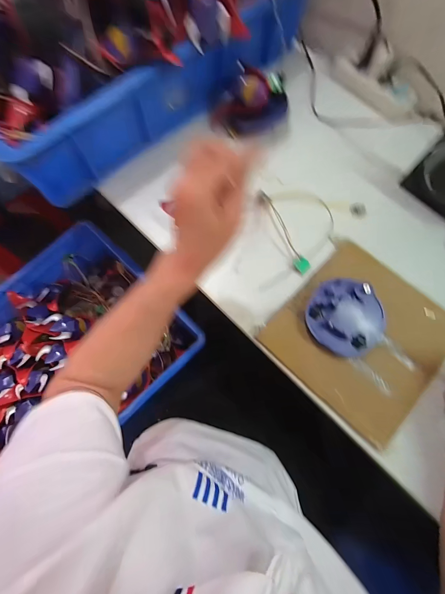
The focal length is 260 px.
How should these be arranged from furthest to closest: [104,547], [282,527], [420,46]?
[420,46] → [282,527] → [104,547]

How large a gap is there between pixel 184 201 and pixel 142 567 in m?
0.26

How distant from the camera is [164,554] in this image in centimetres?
16.4

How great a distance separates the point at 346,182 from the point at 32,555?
57.8cm

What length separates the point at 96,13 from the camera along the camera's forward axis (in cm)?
37.5

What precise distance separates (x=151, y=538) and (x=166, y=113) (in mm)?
562

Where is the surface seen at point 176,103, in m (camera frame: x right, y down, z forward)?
(-0.082, -0.341, 0.464)

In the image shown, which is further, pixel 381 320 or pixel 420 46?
pixel 420 46

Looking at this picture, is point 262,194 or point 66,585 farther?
point 262,194

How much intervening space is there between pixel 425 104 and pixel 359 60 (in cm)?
14.9

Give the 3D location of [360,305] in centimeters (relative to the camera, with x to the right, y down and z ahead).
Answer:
(19.5, 1.1, 37.2)

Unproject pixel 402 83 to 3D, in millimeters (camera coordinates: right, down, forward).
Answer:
(340, -404, 498)

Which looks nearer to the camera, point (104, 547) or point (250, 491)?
point (104, 547)

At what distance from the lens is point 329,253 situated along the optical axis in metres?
0.42

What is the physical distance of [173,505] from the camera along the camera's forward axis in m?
0.20

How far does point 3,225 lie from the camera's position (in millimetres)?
812

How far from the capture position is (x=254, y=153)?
0.50 metres

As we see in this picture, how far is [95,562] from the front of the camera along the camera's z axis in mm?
135

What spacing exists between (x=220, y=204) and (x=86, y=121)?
0.29 m

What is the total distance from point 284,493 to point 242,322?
0.798 feet

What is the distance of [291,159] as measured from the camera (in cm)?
51.1

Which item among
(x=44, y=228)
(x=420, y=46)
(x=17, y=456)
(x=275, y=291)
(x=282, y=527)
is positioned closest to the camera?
(x=17, y=456)

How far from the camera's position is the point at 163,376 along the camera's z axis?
52.0 cm
